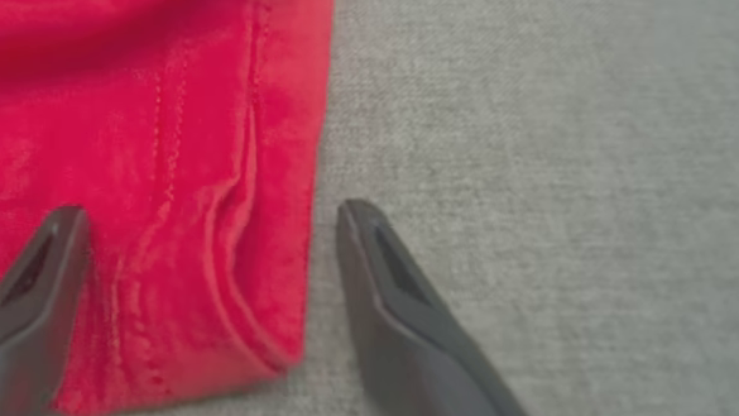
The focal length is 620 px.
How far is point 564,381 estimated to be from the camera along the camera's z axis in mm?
100

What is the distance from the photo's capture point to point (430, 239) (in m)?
0.108

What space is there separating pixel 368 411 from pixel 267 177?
39 mm

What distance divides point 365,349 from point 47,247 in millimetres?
48

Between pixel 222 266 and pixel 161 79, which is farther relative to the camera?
pixel 161 79

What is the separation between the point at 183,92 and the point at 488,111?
5.6 cm

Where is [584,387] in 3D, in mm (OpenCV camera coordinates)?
(29, 25, 100)

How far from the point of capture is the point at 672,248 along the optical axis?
11.4 centimetres

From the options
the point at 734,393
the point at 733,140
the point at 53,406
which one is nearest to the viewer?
the point at 53,406

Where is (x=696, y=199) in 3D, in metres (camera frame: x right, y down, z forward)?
(0.053, -0.002, 0.120)

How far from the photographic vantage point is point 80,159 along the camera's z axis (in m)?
0.101

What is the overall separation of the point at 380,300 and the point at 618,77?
74 millimetres

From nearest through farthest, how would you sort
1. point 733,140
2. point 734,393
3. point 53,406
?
point 53,406 → point 734,393 → point 733,140

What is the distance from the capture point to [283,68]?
0.116 m

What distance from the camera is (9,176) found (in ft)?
0.316

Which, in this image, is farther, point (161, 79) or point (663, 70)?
point (663, 70)

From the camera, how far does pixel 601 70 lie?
0.439ft

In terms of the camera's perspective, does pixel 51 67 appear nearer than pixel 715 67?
Yes

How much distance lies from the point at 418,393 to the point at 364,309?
0.053 ft

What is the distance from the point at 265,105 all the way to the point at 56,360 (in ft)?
0.184

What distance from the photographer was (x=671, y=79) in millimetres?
135

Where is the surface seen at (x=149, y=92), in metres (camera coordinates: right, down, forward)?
(-0.040, -0.021, 0.110)

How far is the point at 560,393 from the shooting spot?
0.324 ft
